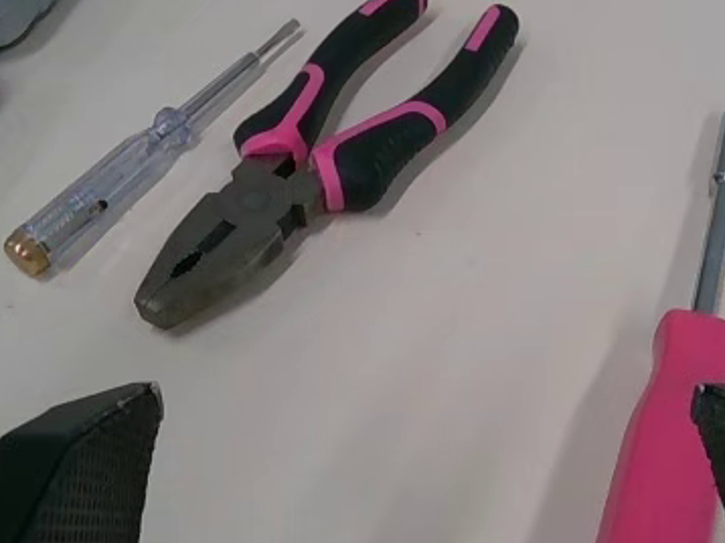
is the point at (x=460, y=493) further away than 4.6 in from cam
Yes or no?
yes
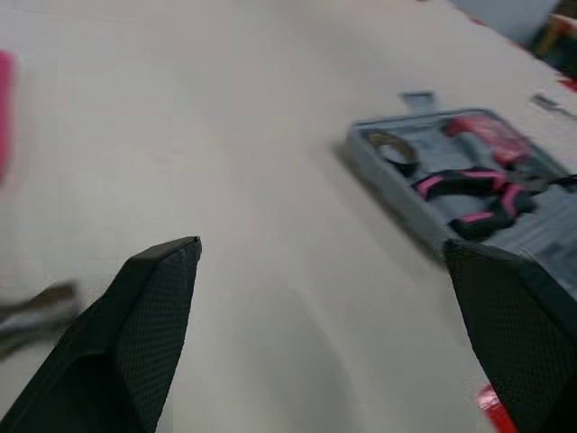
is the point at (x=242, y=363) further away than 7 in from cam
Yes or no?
no
